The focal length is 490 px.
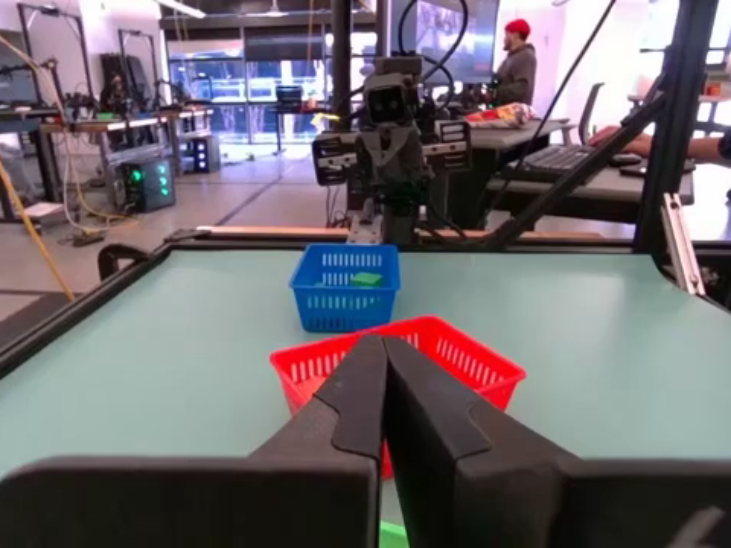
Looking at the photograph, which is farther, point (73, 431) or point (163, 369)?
point (163, 369)

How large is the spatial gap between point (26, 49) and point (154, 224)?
1.687 meters

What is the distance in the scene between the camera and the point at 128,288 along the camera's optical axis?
622 mm

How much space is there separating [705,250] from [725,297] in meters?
0.074

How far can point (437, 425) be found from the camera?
2.63 inches

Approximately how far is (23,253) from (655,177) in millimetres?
3997

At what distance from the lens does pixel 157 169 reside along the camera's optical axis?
14.418 feet

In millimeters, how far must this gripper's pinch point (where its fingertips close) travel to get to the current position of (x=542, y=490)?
72

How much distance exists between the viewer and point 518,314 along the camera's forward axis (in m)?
0.561

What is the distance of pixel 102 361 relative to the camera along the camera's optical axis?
17.92 inches

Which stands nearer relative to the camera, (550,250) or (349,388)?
(349,388)

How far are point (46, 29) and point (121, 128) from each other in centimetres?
89.4

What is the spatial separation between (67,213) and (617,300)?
15.172 ft

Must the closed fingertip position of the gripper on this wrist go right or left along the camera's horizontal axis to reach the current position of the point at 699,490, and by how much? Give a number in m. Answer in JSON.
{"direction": "right", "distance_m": 0.021}

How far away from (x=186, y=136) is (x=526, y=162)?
4196mm

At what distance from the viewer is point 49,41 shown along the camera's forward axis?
3.755 meters

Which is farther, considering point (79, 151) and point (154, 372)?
point (79, 151)

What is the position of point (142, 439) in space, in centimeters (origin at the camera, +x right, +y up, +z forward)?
(-16.6, -12.3, 35.3)

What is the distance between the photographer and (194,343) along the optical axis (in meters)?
0.491

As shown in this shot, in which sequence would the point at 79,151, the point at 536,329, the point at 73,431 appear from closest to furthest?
the point at 73,431
the point at 536,329
the point at 79,151

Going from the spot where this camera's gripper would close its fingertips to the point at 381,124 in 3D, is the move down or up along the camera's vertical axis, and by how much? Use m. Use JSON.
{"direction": "up", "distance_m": 0.192}

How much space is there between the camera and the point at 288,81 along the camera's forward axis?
14.866 feet

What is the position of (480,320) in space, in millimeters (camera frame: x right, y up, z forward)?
(124, -51, 547)

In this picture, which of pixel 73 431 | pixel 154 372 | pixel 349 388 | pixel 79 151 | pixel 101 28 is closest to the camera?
pixel 349 388

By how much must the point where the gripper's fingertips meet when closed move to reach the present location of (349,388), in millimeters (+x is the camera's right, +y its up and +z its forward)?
(-6, 2, -31)

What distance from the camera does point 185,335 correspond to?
50.5 cm

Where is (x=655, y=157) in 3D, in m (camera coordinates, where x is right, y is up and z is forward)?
(0.396, 0.159, 0.698)
